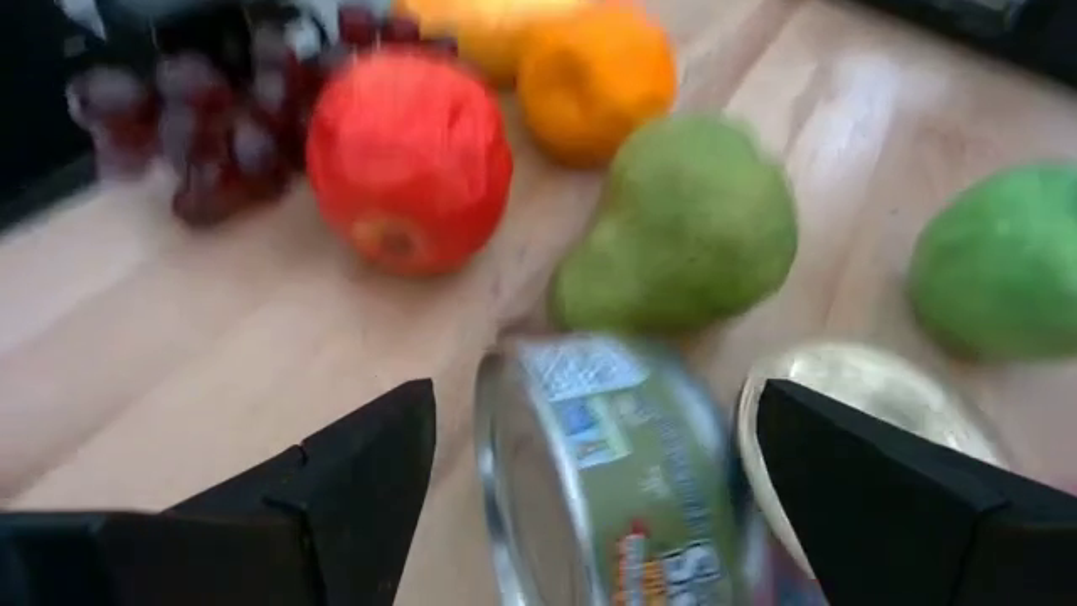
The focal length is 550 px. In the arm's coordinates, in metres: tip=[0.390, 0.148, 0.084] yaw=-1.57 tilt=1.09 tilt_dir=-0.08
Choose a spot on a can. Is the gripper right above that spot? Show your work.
Can: at (603, 443)
Spot straight below the gripper: (582, 431)
Error right in the image ≈ 0.005 m
Error up in the image ≈ -0.002 m
Image right, in the arm's axes = (cos(yaw), sin(yaw)) = (cos(-1.57), sin(-1.57)) = (0.001, -1.000)
Image up, in the arm's axes = (-sin(yaw), cos(yaw)) = (1.000, 0.001)
Move = error right × image right + error up × image up = 0.005 × (0.001, -1.000) + (-0.002) × (1.000, 0.001) = (-0.002, -0.005) m
Target = tip + move = (0.390, 0.148) + (-0.002, -0.005) = (0.388, 0.143) m
Length of the move = √((-0.002)² + (-0.005)²) = 0.005 m
Lined up (within 0.02 m)? 0.005 < 0.02, so yes
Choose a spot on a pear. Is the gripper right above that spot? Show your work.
Pear: at (682, 258)
Spot straight below the gripper: (582, 431)
Error right in the image ≈ 0.039 m
Error up in the image ≈ 0.070 m
Image right, in the arm's axes = (cos(yaw), sin(yaw)) = (cos(-1.57), sin(-1.57)) = (0.001, -1.000)
Image up, in the arm's axes = (-sin(yaw), cos(yaw)) = (1.000, 0.001)
Move = error right × image right + error up × image up = 0.039 × (0.001, -1.000) + 0.070 × (1.000, 0.001) = (0.070, -0.039) m
Target = tip + move = (0.390, 0.148) + (0.070, -0.039) = (0.460, 0.109) m
Length of the move = √(0.070² + (-0.039)²) = 0.080 m
Lined up (within 0.02 m)? 0.080 ≥ 0.02, so no
